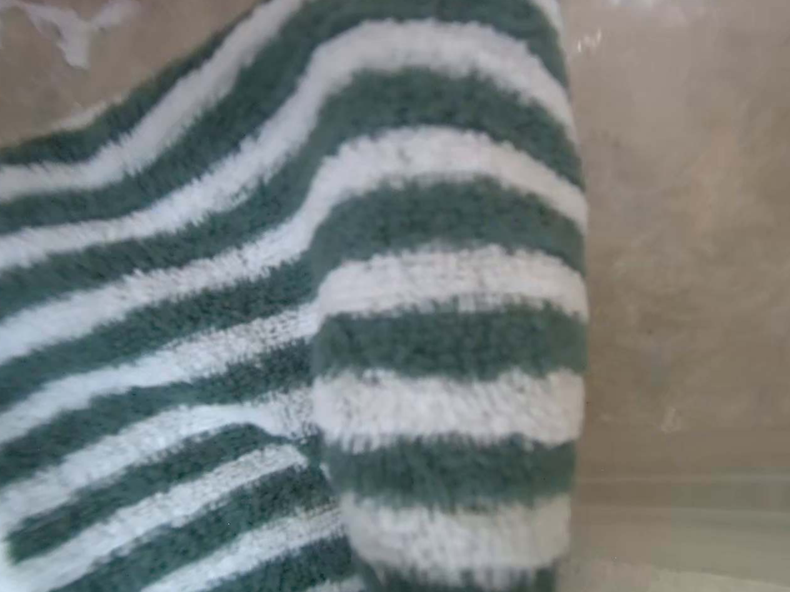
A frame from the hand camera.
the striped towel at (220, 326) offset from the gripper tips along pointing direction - 2.4 centimeters
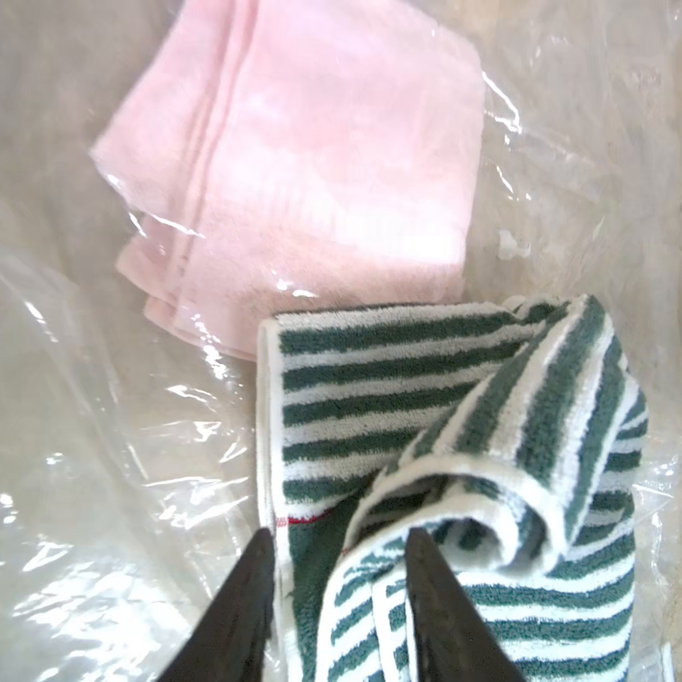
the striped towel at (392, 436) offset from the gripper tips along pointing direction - 8.1 centimeters
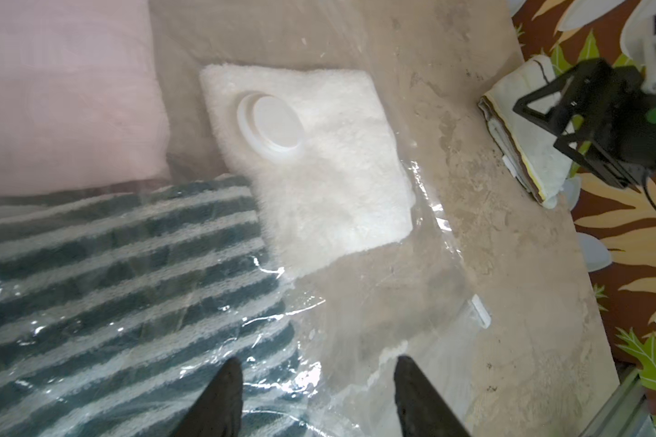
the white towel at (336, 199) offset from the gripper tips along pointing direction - 14.4 centimeters
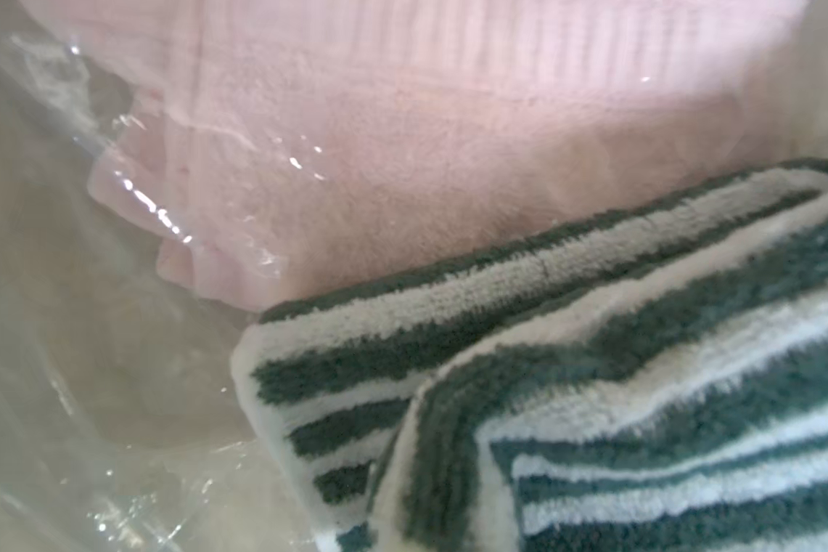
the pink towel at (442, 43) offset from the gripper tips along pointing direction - 6.3 centimeters
